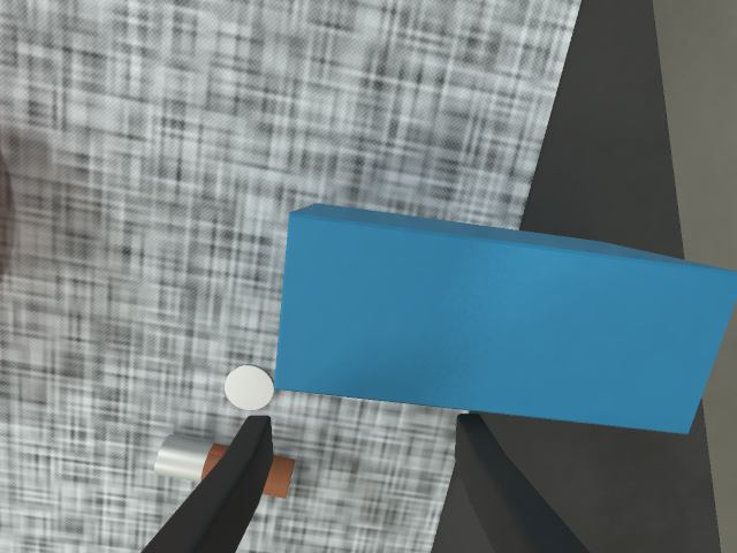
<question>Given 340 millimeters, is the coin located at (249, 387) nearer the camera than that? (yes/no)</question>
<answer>yes</answer>
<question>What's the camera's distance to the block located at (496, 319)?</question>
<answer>112 millimeters</answer>
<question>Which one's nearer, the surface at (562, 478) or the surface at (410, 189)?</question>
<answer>the surface at (410, 189)</answer>
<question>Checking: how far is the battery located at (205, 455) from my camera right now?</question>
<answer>186 millimeters</answer>
